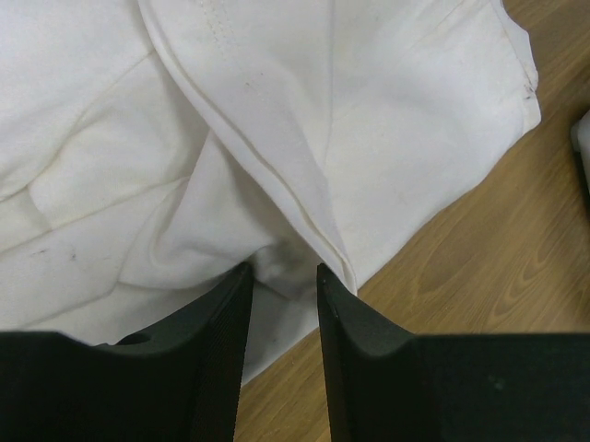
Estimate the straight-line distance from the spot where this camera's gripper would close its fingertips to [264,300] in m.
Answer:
0.015

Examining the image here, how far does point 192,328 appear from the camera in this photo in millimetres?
81

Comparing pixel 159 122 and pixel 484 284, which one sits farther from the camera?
pixel 484 284

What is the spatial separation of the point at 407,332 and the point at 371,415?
3.1 centimetres

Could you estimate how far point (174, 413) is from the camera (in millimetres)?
62

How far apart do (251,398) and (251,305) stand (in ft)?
0.159

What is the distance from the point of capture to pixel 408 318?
0.688 feet

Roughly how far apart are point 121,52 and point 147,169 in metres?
0.039

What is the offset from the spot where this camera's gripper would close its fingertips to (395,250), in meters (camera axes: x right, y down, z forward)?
(0.053, -0.007, 0.022)

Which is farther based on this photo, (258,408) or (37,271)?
(258,408)

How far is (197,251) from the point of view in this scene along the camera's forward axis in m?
0.125

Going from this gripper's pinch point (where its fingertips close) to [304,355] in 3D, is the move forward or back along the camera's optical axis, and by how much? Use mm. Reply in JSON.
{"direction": "forward", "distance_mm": 25}

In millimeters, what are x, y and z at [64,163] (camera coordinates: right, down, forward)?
(-72, -19, 110)

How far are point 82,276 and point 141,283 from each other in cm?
1.8

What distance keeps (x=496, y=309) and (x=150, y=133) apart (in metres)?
0.252

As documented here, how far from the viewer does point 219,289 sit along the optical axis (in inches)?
4.42

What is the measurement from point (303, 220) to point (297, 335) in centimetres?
5.2

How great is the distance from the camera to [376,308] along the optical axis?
19.6 cm

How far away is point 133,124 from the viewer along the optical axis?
0.391 ft

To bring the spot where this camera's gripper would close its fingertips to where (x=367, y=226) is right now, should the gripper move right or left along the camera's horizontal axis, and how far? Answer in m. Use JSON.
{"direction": "right", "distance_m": 0.038}

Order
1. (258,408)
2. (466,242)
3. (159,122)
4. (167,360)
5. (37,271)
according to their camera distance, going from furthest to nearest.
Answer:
(466,242) → (258,408) → (159,122) → (37,271) → (167,360)

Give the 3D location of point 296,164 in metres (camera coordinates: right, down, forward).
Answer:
(0.000, -0.023, 0.138)

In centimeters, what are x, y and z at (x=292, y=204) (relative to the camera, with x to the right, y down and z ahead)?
(-0.2, -0.8, 13.8)

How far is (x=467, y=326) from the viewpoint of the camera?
0.788ft

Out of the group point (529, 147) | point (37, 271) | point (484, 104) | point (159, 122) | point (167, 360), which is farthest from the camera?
point (529, 147)

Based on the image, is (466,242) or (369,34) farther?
(466,242)

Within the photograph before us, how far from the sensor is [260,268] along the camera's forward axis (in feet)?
0.476
